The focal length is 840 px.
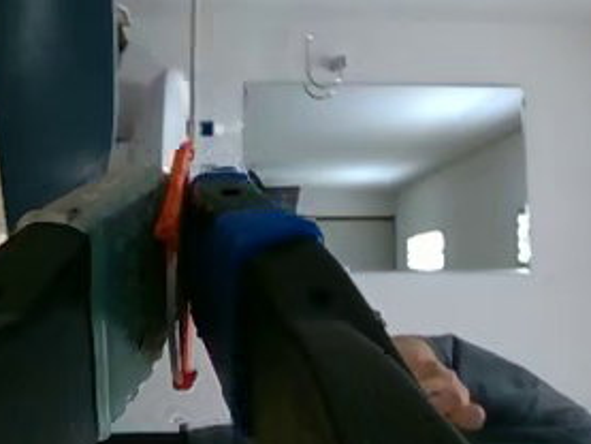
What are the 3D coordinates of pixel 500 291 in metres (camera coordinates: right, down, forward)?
(0.663, 0.224, 2.762)

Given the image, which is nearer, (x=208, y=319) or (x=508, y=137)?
(x=208, y=319)

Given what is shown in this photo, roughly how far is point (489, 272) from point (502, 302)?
0.342 feet

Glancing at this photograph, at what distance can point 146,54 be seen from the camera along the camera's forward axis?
2.85 meters

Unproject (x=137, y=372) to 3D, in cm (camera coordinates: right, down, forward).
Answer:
(-2.3, 2.1, 12.0)

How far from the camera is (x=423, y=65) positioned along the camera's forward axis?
2820 mm

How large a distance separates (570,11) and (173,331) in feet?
9.19

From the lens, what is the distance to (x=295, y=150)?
315.3 centimetres

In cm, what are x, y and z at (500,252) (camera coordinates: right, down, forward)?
(70.6, 10.5, 293.6)

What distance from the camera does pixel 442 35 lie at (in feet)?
9.23

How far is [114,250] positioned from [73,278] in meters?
0.01

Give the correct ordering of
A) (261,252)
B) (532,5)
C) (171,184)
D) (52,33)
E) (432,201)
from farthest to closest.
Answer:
(432,201), (532,5), (52,33), (171,184), (261,252)

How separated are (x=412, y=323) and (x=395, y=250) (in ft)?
1.74

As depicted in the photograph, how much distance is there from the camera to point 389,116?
296.5cm

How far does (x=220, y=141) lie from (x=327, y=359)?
2.78m

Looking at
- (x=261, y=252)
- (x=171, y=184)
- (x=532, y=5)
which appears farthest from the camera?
(x=532, y=5)

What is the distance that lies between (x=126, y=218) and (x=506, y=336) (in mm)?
2758

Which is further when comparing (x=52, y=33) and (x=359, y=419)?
(x=52, y=33)

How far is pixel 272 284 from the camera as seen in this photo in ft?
0.32

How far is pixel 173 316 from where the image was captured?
0.416 ft

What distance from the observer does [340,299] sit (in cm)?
9.4

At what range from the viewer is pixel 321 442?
0.08m

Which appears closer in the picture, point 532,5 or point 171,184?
point 171,184
